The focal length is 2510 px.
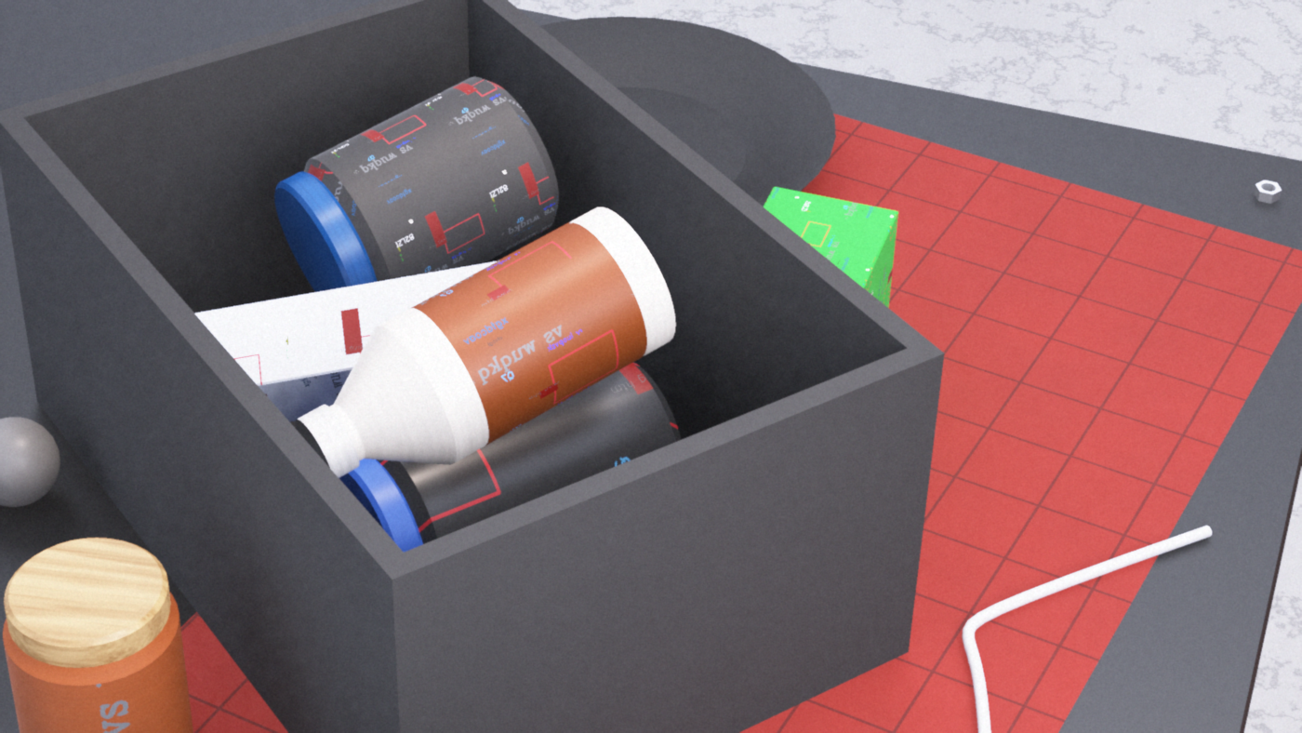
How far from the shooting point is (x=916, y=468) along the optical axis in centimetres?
106.7

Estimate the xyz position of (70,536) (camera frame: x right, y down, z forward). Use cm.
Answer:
(-27.5, 8.0, 118.8)

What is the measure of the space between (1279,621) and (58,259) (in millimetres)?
1526

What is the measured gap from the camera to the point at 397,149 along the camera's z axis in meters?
1.167

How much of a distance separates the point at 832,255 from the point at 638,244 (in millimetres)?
209

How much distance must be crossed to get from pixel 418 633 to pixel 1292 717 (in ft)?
4.940

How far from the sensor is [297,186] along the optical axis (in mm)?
1162

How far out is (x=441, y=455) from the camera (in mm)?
1054

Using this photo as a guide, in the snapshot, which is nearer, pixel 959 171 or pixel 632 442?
pixel 632 442

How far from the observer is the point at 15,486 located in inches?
46.43

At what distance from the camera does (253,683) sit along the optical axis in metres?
1.109

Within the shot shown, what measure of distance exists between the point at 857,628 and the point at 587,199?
0.875ft

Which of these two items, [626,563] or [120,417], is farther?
[120,417]

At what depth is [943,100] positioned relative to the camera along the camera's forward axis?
1.524 m

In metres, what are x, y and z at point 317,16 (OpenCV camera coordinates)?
(-0.211, -0.221, 1.587)

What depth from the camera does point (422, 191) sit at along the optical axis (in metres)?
1.161

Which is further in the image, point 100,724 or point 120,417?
point 120,417
